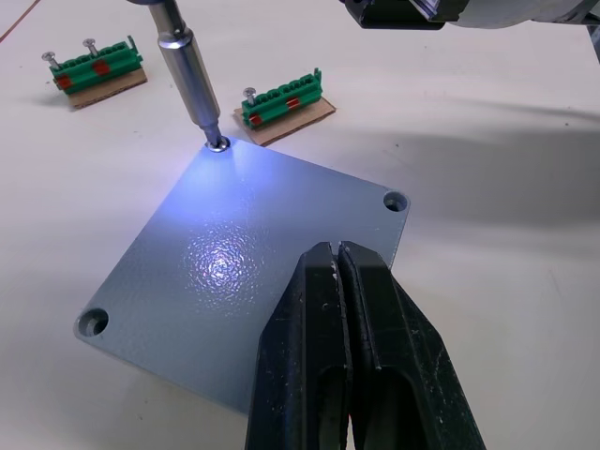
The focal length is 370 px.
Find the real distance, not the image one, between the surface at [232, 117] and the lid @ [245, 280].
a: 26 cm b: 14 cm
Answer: b
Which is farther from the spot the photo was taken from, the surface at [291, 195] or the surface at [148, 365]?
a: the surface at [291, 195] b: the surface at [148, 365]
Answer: a
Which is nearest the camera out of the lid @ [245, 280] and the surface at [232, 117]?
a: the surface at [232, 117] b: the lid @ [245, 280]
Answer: b
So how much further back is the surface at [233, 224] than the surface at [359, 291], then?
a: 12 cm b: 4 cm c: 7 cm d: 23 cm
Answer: b
